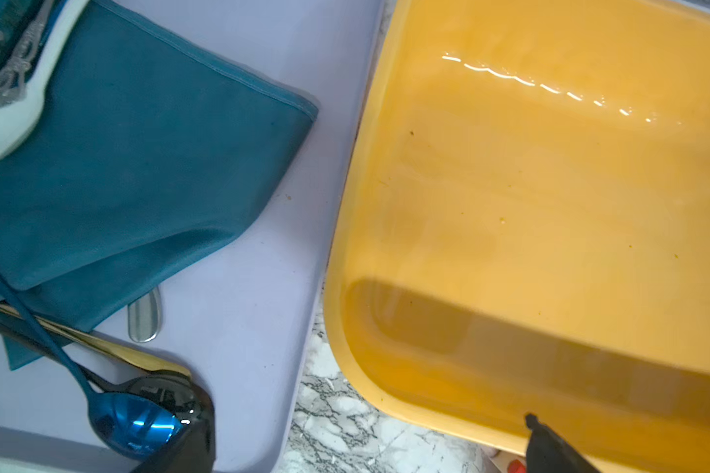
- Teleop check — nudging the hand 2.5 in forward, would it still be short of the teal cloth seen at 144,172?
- Yes
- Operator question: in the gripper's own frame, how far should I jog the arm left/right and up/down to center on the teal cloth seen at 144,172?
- It's 140 mm left and 35 mm up in the gripper's frame.
